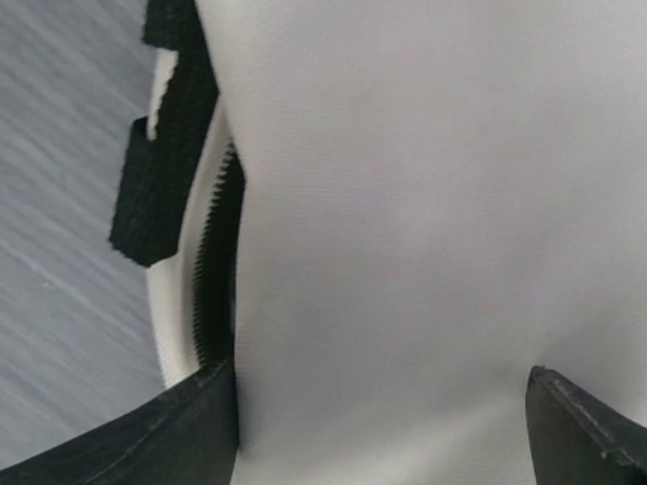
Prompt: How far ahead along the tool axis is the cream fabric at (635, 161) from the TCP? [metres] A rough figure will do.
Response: 0.02

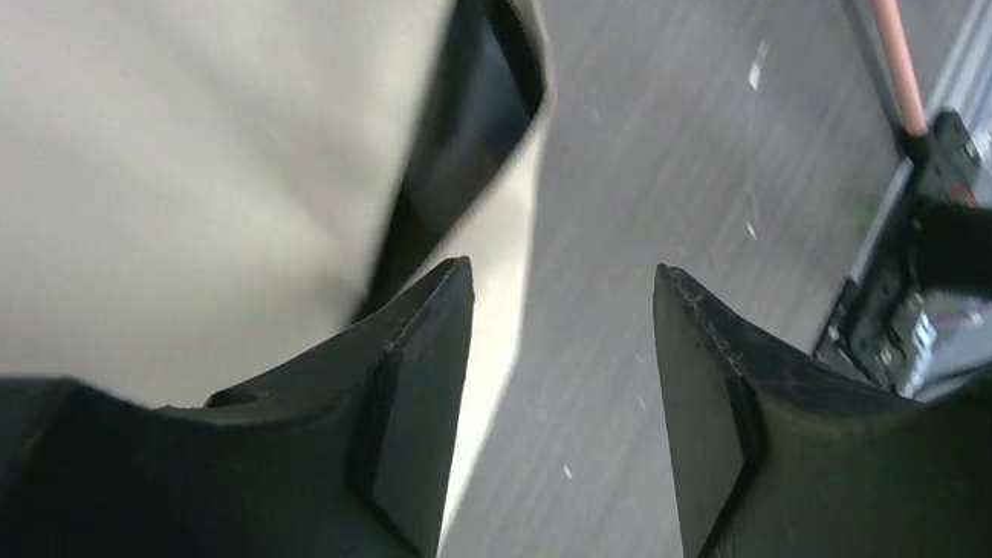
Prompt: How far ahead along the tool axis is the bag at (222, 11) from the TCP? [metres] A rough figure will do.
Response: 0.09

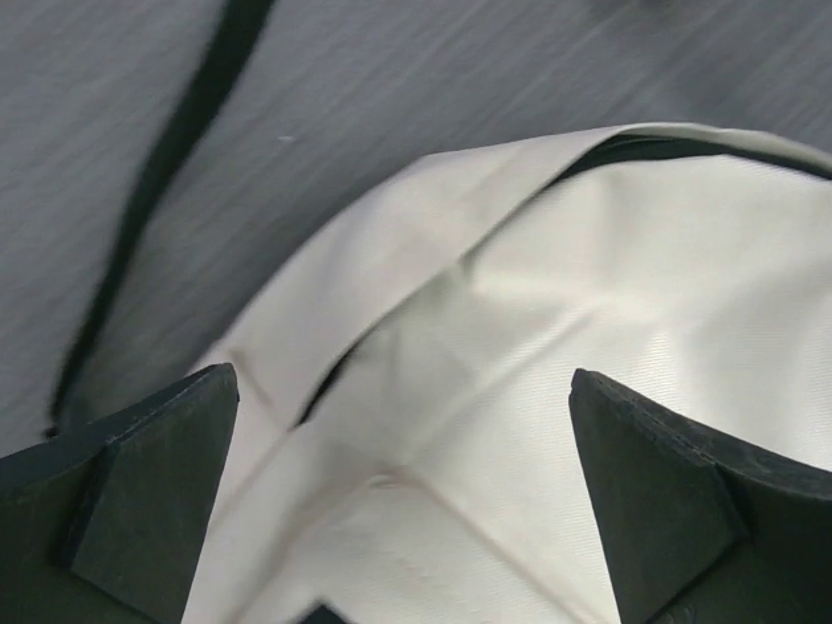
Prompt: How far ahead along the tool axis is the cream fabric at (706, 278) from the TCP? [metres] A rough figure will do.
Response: 0.06

